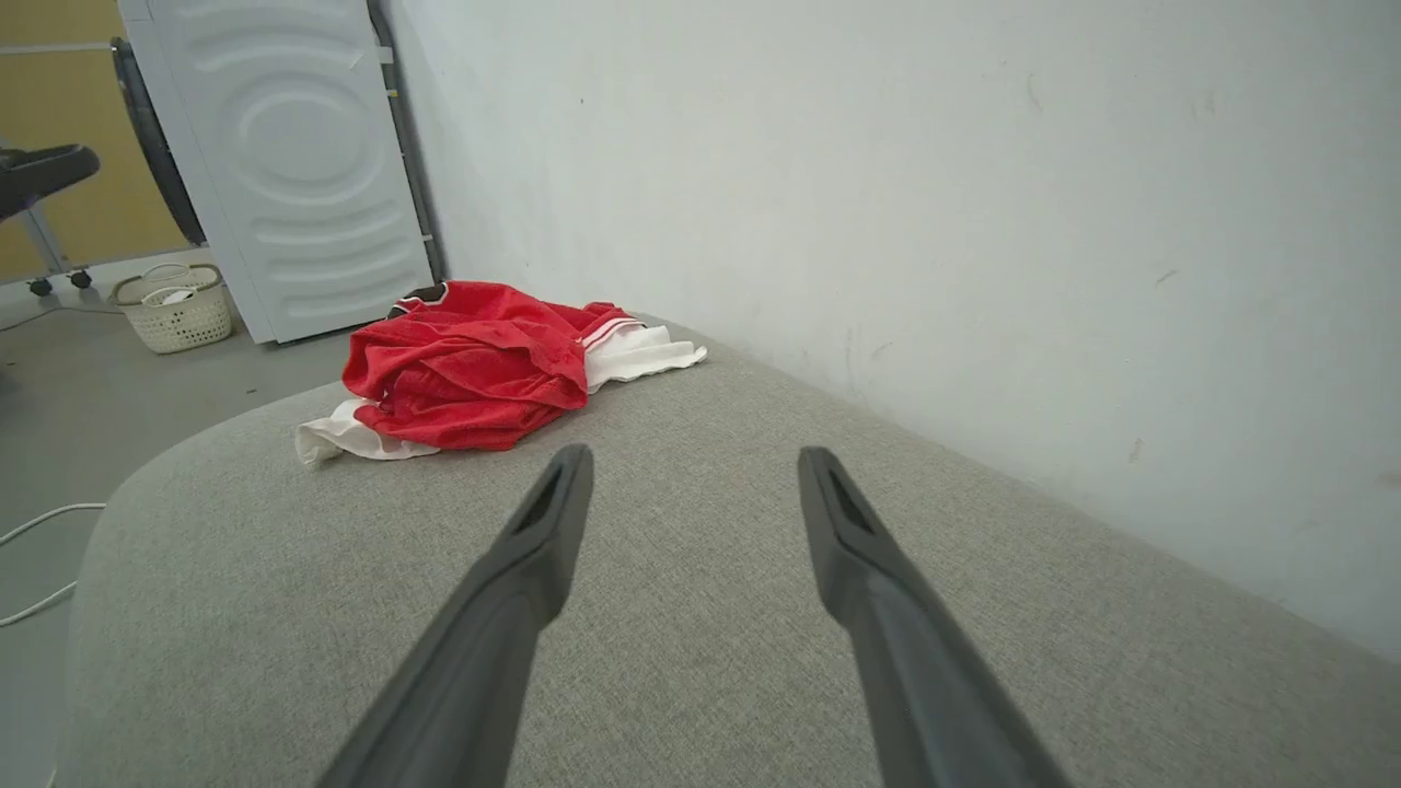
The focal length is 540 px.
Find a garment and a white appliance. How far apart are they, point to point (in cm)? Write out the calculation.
Garment: pixel (471, 373), depth ~ 37.1 cm
White appliance: pixel (296, 163), depth ~ 133.5 cm
Offset in the image plane ~ 102.1 cm
Depth offset = 133.5 - 37.1 = 96.4 cm
Total distance = sqrt(offset in the image plane**2 + depth offset**2) = sqrt(102.1**2 + 96.4**2) = 140.4 cm
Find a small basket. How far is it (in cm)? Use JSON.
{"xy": [176, 308], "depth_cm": 148.5}
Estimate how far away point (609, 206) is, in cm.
87.1
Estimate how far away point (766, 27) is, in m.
0.529
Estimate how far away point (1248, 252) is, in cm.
31.2
